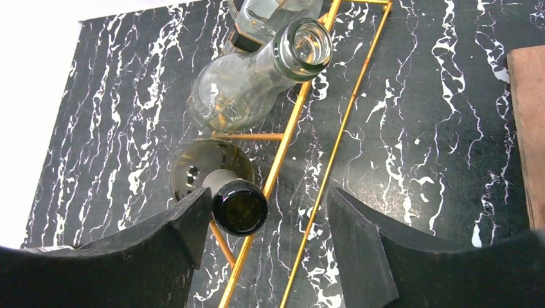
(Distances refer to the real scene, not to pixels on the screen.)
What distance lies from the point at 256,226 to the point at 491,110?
0.325 meters

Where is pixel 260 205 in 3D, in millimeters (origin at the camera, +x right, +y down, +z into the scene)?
(-7, 25, 147)

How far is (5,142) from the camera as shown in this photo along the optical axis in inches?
22.18

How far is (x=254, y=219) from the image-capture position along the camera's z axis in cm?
14.5

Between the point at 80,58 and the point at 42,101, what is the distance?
13.0 cm

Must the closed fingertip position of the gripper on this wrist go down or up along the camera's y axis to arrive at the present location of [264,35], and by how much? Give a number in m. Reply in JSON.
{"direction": "up", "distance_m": 0.128}

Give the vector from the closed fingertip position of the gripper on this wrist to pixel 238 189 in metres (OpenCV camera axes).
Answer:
(-0.009, -0.001, -0.008)

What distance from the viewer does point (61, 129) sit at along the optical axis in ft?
1.894

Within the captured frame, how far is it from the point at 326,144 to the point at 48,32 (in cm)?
67.2

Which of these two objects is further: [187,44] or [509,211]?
[187,44]

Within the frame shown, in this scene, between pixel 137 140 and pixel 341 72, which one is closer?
pixel 341 72

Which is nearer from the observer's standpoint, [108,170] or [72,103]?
[108,170]

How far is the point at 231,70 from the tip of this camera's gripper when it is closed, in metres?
0.115

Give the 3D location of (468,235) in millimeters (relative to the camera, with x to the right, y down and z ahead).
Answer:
(212, 86, 299)

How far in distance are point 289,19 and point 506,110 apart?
0.886ft

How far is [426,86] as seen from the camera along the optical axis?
0.347 meters

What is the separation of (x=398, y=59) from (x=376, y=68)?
2.9 cm

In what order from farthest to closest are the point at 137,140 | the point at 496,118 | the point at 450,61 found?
the point at 137,140, the point at 450,61, the point at 496,118

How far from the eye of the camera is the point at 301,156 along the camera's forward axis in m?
0.384

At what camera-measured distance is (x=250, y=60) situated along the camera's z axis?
199mm

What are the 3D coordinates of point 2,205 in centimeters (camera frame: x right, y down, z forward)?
(-55.7, 10.1, 56.8)

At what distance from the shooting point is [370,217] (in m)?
0.097

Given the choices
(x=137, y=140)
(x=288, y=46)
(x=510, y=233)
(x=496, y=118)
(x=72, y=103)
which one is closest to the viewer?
(x=288, y=46)

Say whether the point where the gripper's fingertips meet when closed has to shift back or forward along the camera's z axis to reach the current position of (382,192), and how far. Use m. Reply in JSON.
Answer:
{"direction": "forward", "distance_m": 0.189}

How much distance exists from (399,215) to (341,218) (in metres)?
0.244

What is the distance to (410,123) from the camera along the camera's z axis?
0.344m

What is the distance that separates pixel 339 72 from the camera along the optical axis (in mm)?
391
